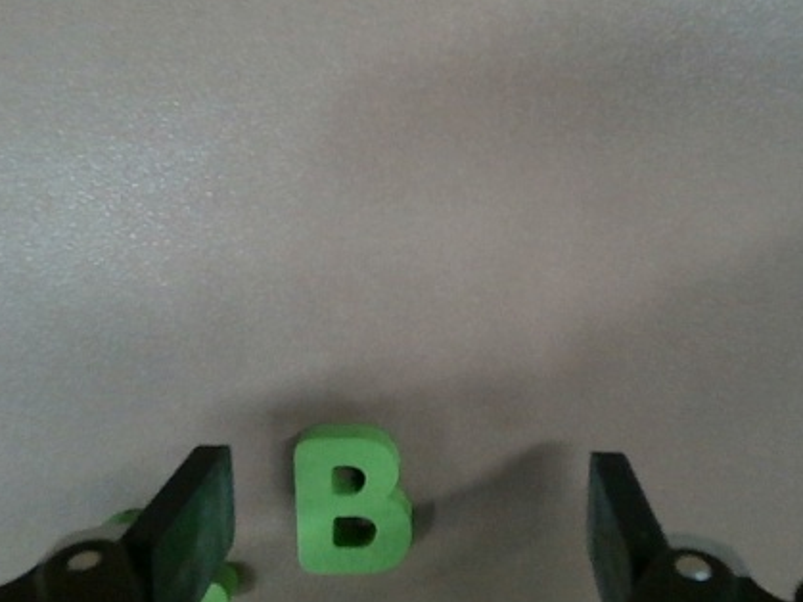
Check whether the green letter measures more than 10 mm from side to side.
A) Yes B) No
A) Yes
What's the range from the camera to the green letter?
A) 159 mm B) 245 mm
A) 159 mm
